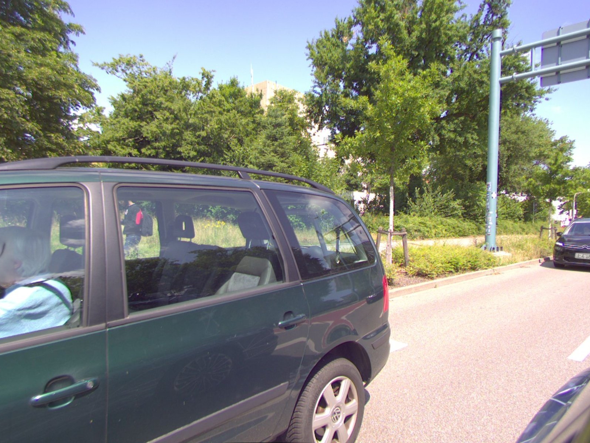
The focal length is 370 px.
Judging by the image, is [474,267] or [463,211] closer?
[474,267]

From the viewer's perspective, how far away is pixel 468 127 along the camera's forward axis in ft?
79.2

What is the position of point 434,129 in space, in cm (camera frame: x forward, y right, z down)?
(2439, 897, -572)

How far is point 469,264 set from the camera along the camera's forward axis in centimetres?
1068

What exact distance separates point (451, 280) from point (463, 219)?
693 inches

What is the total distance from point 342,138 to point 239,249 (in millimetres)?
5680

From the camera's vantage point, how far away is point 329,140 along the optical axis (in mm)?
9170

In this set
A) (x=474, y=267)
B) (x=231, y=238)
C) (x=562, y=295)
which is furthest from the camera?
(x=474, y=267)

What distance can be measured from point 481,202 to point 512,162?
10.7 meters

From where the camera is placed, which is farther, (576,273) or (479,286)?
(576,273)

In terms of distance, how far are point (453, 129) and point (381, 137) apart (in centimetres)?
1840

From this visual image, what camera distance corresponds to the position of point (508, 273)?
10654 mm

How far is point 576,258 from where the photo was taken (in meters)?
12.0

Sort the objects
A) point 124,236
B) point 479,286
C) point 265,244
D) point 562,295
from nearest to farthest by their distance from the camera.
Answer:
point 124,236 → point 265,244 → point 562,295 → point 479,286

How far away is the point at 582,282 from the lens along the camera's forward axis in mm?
9375

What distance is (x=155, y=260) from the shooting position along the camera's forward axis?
10.2 feet

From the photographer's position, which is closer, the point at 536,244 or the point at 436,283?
the point at 436,283

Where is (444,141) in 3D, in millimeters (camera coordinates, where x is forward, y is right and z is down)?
(27895, 10965, -5683)

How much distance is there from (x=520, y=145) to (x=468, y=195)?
1546 centimetres

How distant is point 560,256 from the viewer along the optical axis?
12.4m

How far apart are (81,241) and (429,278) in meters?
8.15

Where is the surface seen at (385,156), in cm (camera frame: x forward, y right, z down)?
(893, 215, -149)

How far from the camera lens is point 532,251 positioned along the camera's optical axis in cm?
1414
